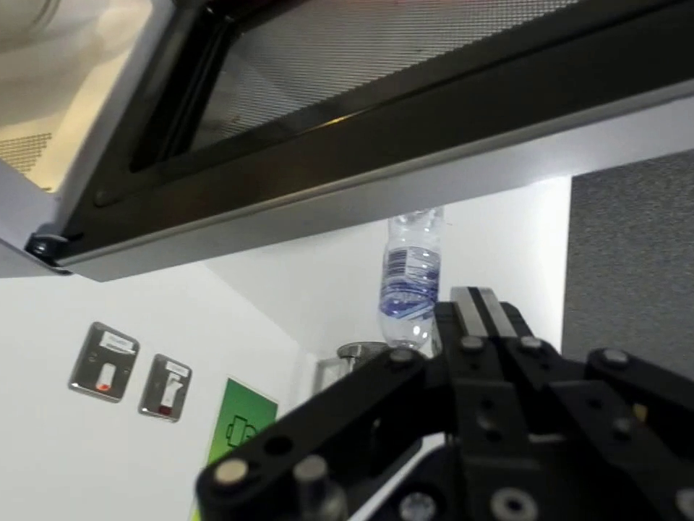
(1) How much distance separates the camera from the microwave door at (382, 122)? Roughly is fine.
Solution: 193 millimeters
(2) Is pixel (516, 92) farther from the camera than pixel (251, 277), or is it the other way around?
Solution: Pixel (251, 277)
(3) what depth is pixel (487, 131) at
Roughly is fine.
Solution: 160 millimeters
(4) Pixel (348, 483) — depth? Roughly is fine.
Solution: 102 millimeters
(5) Under 400 millimeters from the camera, pixel (171, 400)?
Solution: No
